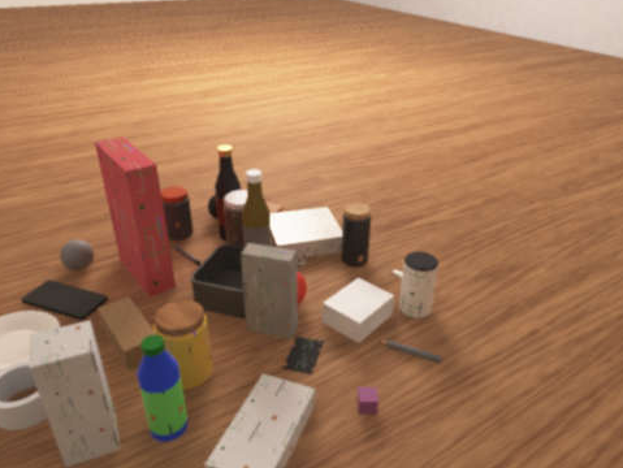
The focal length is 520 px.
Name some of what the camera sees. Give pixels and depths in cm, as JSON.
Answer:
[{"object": "box", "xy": [269, 290], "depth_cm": 94.6}]

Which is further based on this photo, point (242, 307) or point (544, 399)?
point (242, 307)

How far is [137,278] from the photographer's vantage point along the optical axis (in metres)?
1.141

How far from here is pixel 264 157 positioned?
68.61 inches

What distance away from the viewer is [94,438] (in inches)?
29.91

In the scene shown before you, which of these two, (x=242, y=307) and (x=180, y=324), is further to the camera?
(x=242, y=307)

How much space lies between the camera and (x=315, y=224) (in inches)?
50.17

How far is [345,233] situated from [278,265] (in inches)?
11.18

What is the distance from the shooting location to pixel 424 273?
980 mm

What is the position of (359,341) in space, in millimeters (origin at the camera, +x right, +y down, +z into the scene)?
(90, 200, 979)

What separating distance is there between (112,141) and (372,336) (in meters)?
0.650

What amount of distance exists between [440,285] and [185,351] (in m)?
0.568

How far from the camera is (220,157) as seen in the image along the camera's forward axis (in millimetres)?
1198

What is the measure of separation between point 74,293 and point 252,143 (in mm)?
913

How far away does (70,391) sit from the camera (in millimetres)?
706

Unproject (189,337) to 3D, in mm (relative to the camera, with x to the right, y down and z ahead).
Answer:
(-190, 161, 832)

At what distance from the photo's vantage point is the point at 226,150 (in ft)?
3.891
